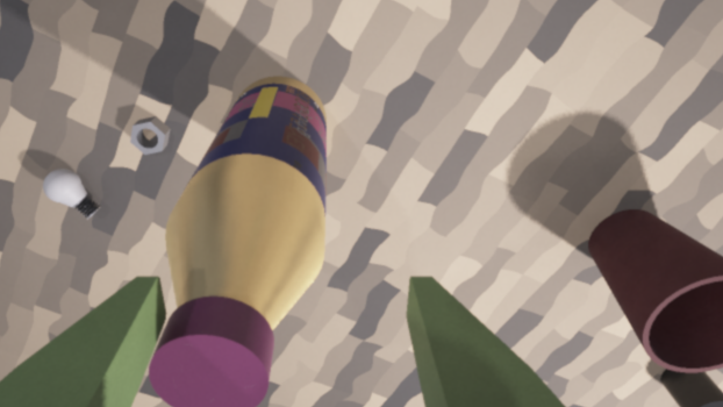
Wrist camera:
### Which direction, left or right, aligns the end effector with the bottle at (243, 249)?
Left

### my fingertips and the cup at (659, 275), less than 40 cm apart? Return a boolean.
True

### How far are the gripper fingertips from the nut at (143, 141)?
About 19.4 cm

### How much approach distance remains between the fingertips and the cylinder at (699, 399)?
About 13.8 cm

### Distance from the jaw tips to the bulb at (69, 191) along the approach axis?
About 15.3 cm

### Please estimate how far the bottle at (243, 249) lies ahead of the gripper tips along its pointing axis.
About 2.0 cm

